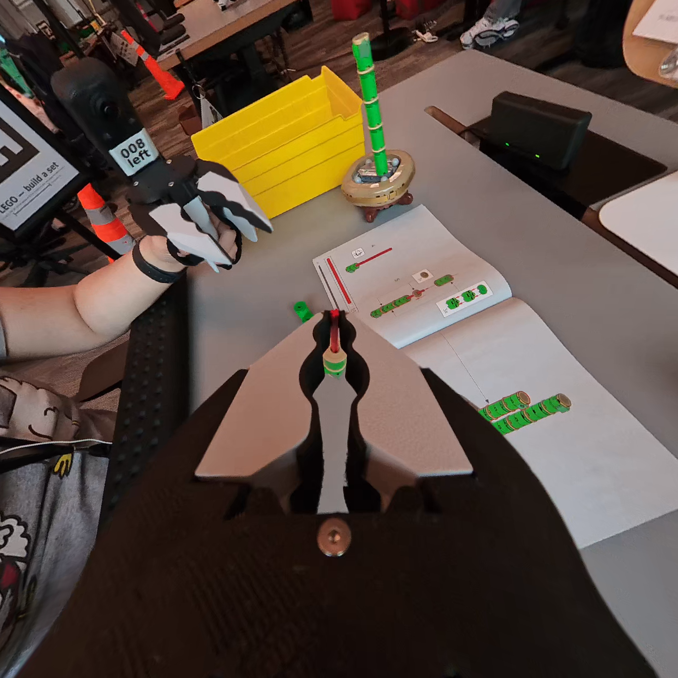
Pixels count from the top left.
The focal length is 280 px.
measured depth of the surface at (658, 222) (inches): 11
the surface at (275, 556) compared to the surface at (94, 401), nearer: surface at (275, 556)
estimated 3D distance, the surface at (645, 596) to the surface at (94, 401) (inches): 31
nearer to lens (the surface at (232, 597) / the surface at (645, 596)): surface at (232, 597)
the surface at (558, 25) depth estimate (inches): 74
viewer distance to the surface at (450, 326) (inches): 12
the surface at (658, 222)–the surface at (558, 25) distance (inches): 108
